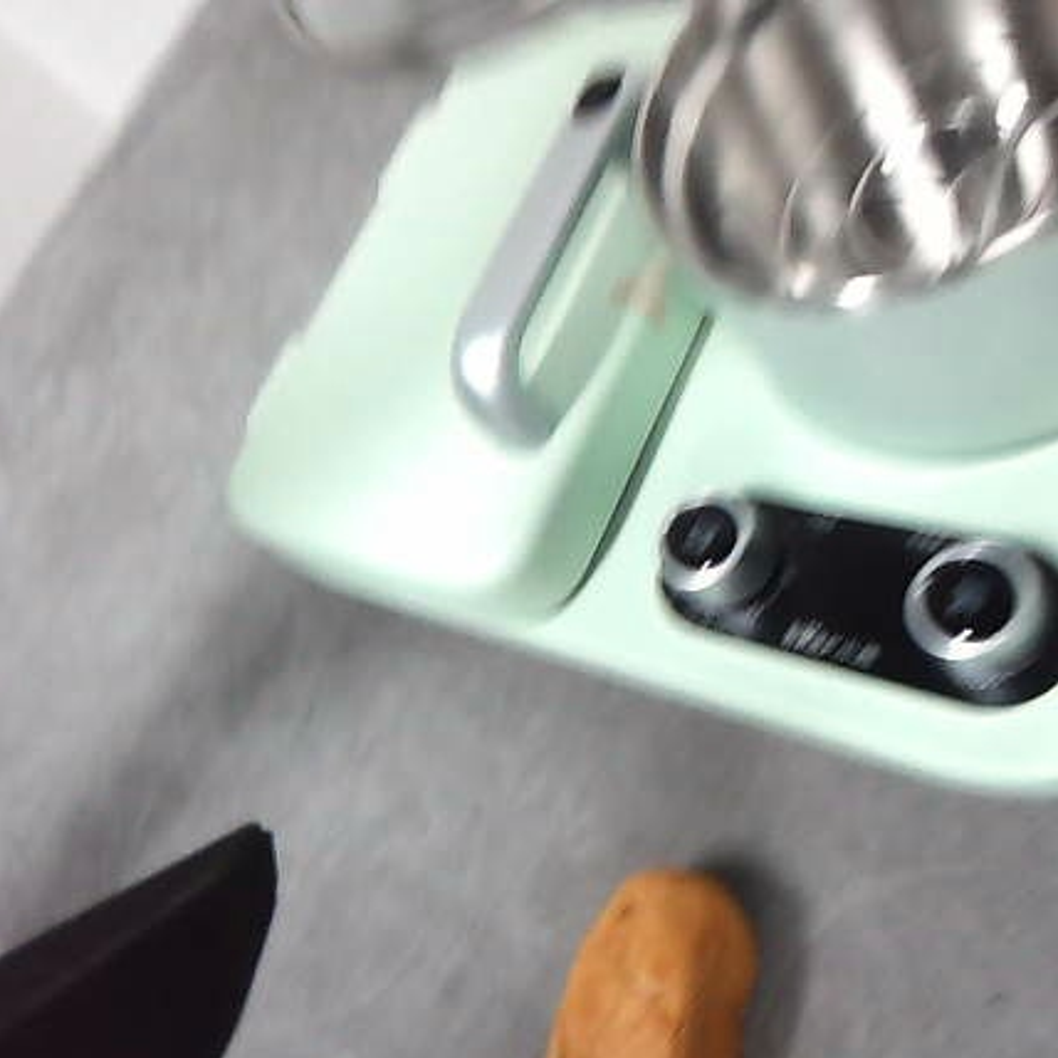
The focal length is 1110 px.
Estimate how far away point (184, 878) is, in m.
0.11
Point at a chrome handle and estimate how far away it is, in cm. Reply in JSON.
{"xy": [485, 359], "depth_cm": 34.4}
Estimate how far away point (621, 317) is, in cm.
37.3
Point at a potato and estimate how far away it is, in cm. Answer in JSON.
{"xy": [646, 1044], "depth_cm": 31.2}
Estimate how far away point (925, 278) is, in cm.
26.1
